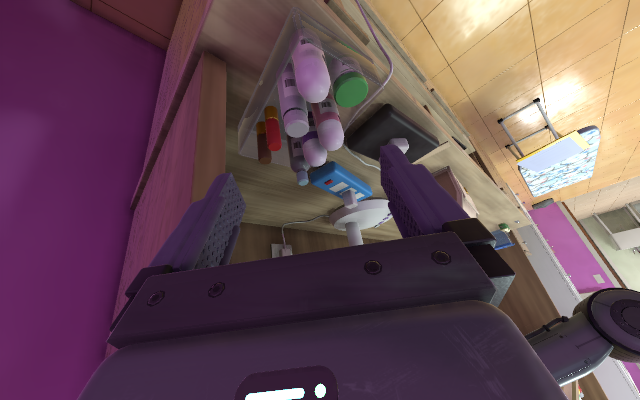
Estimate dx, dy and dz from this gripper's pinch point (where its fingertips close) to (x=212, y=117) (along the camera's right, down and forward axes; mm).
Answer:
(-104, -71, 84)

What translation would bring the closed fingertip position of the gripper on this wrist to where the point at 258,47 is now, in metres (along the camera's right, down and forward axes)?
(-0.068, -0.174, 0.130)

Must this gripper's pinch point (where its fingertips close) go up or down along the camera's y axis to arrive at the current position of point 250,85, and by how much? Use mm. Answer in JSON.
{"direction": "up", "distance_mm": 148}

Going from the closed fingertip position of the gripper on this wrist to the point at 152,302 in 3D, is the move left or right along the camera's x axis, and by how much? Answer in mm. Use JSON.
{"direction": "left", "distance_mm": 39}

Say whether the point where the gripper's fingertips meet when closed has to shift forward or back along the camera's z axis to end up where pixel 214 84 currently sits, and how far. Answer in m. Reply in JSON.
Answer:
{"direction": "forward", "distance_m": 0.107}

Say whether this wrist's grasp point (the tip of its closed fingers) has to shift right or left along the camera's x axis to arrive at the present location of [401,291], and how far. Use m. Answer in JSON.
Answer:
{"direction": "right", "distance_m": 0.027}

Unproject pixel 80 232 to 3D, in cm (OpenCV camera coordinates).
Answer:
(-50.8, 6.9, 48.6)

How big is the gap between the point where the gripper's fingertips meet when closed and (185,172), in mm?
138

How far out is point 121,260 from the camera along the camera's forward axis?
1.675 feet

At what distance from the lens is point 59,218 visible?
1.554 ft

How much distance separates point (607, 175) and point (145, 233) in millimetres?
4894

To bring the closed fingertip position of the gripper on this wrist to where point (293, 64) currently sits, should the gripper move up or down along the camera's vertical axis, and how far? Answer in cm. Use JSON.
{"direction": "up", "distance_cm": 15.1}

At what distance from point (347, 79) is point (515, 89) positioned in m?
1.62

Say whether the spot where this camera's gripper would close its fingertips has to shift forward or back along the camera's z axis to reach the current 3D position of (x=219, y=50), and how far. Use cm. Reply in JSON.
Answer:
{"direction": "forward", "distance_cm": 12.6}

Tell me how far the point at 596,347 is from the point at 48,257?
95.9 centimetres

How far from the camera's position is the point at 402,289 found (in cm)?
5.4

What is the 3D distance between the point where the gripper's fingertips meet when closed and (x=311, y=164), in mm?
207

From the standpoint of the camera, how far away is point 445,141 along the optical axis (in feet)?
1.75

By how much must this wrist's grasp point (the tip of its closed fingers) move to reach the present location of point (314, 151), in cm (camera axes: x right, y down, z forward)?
(-0.1, -5.8, 19.1)

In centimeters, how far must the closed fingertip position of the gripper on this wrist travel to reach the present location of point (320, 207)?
59.1
